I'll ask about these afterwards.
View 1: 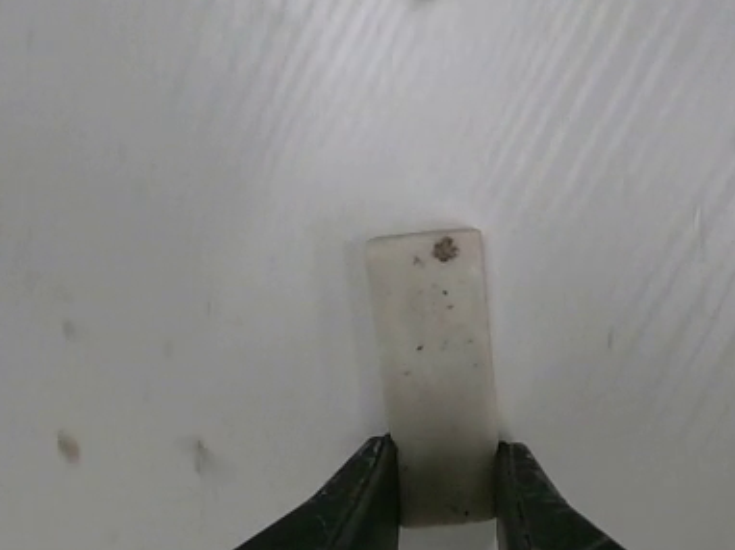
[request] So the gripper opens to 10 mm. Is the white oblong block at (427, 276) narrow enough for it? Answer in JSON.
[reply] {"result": false}
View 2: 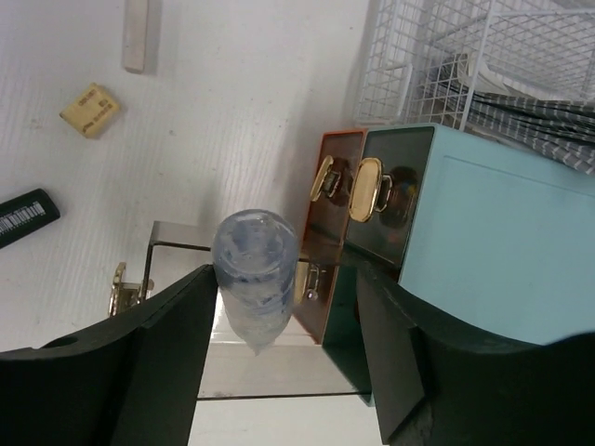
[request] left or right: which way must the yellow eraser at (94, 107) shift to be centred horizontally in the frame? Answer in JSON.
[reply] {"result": "right"}
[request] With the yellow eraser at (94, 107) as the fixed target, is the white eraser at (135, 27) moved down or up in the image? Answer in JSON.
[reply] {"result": "down"}
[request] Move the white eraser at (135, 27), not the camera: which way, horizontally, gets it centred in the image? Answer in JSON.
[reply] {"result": "right"}
